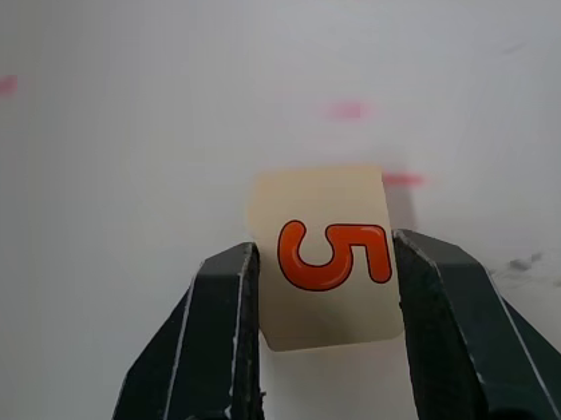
Please report the distance between the lens and the surface at (x=348, y=137).
5 inches.
If I'm looking through this camera, how far away is the surface at (x=530, y=228)?
1. 3 inches
2. 6 inches
3. 4 inches
4. 9 inches
3
Distance, the surface at (x=465, y=300) to the surface at (x=348, y=137)?
1. 10 inches
2. 20 inches
3. 2 inches
4. 5 inches
3
What's the z-distance of the surface at (x=218, y=217) from the camera?
1. 6 inches
2. 4 inches
2
Depth of the surface at (x=352, y=293) minus depth of the surface at (x=465, y=300)?
1 inch.
From the camera, how far is the surface at (x=351, y=252)?
1. 12 inches
2. 4 inches
3. 2 inches
4. 7 inches
2
Would the surface at (x=504, y=336) be more than 1 inch from the camera in this shot?
1. No
2. Yes
2
